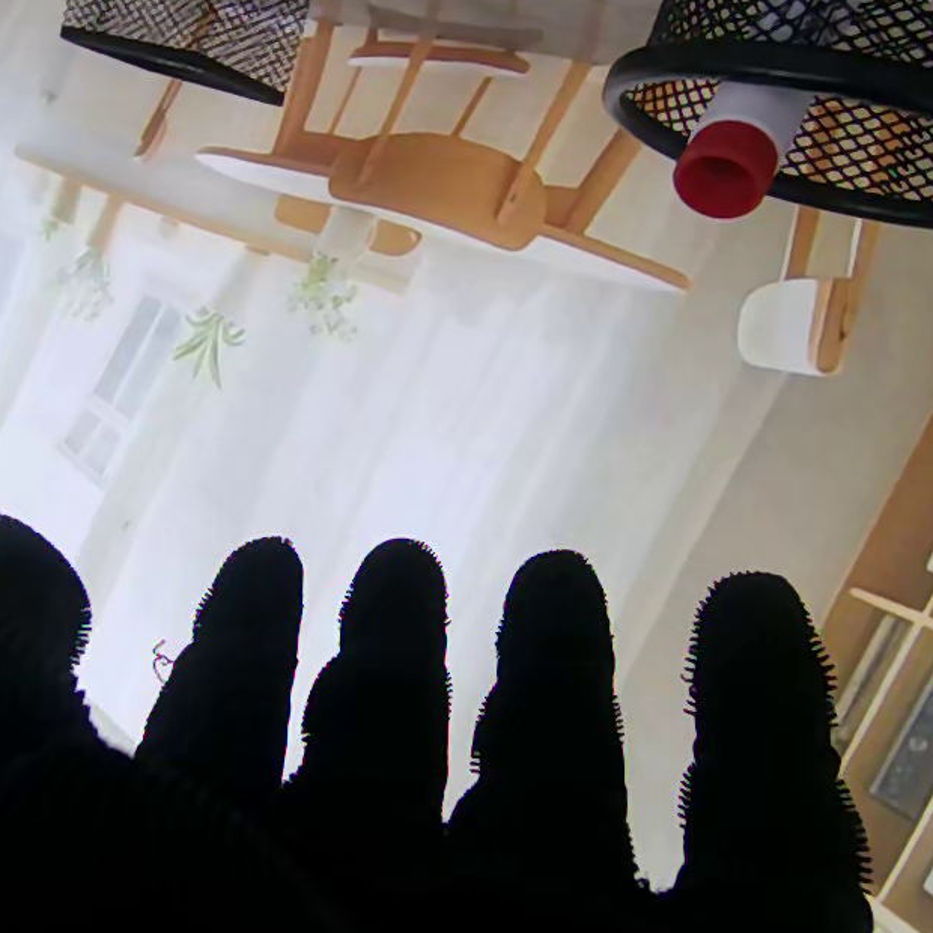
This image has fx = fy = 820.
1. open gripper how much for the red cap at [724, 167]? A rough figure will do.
14 mm
